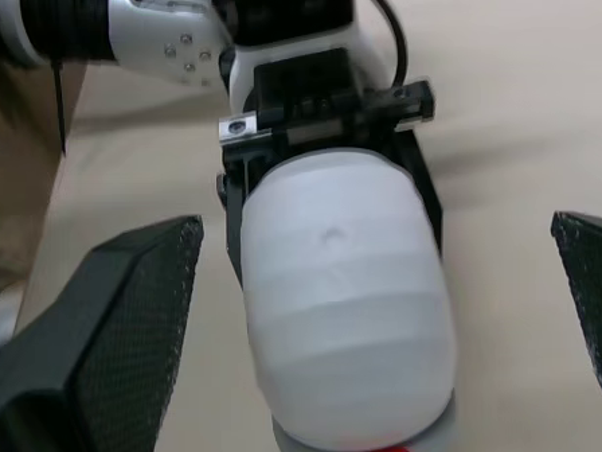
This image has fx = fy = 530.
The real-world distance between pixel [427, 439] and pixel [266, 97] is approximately 12.6 centimeters.
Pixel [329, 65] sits 18.9 centimeters from the camera.
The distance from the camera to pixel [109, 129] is 32.8 centimeters.
